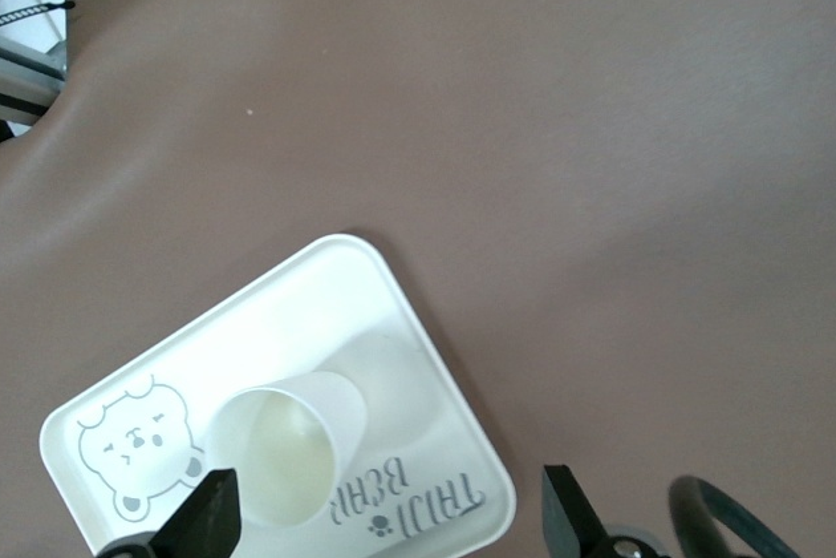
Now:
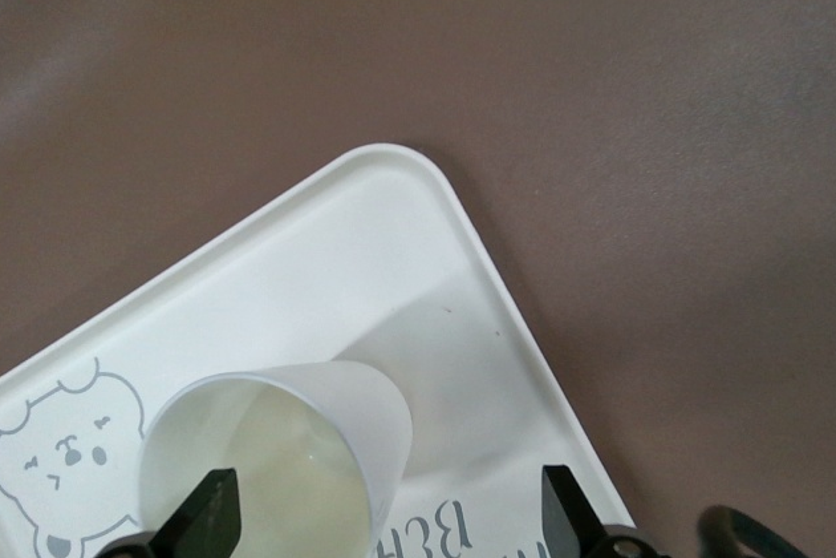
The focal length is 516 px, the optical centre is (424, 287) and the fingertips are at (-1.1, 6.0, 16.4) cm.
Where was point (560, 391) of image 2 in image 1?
[455, 387]
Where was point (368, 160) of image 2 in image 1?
[328, 244]
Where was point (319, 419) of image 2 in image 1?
[306, 410]
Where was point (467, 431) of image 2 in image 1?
[401, 412]
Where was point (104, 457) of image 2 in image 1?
[160, 441]
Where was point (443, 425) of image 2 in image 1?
[387, 409]
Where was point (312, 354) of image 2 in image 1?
[300, 368]
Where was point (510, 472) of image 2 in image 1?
[429, 437]
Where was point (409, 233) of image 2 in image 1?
[358, 289]
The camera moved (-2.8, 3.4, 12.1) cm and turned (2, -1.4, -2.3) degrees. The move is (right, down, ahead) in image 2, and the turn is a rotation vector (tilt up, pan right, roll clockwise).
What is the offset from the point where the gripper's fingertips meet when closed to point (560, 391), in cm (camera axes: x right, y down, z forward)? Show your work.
In image 1: (455, 387)
Lens distortion: small
Without the rotation = (455, 387) rotated by (-2, 1.4, 2.3) degrees = (464, 407)
Disparity in x = 464 - 560 = -96 px
Pixels from centre = 464 - 424 = 40 px
Depth = (focal length * move right - pixels from centre * move ahead) / disparity = (516 * (-2.8) - 40 * 12.1) / (-96) = (-1444.8 - 484) / (-96) = -1928.8 / (-96) = 20.1 cm
Right of the camera = (x - centre x) * depth / focal length = (560 - 424) * 20.1 / 516 = 5.3 cm
Down from the camera = (y - centre y) * depth / focal length = (391 - 287) * 20.1 / 516 = 4.1 cm
From the fingertips = (right, down, depth) - fingertips = (5.3, 4.1, 20.1) - (-1.1, 6.0, 16.4) = (6.4, -1.9, 3.7) cm
Would closing now pinch that exact spot? no
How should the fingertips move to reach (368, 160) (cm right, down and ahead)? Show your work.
In image 1: (328, 244)
Lens distortion: small
Without the rotation = (328, 244) rotated by (-2, 1.4, 2.3) degrees = (343, 259)
Disparity in y = 259 - 160 = 99 px
Pixels from centre = 259 - 287 = -28 px
Depth = (focal length * move down - pixels from centre * move ahead) / disparity = (516 * 3.4 - (-28) * 12.1) / 99 = (1754.4 - (-338.8)) / 99 = 2093.2 / 99 = 21.1 cm
Right of the camera = (x - centre x) * depth / focal length = (368 - 424) * 21.1 / 516 = -2.3 cm
Down from the camera = (y - centre y) * depth / focal length = (160 - 287) * 21.1 / 516 = -5.2 cm
From the fingertips = (right, down, depth) - fingertips = (-2.3, -5.2, 21.1) - (-1.1, 6.0, 16.4) = (-1.2, -11.2, 4.7) cm
Would closing now pinch that exact spot? no
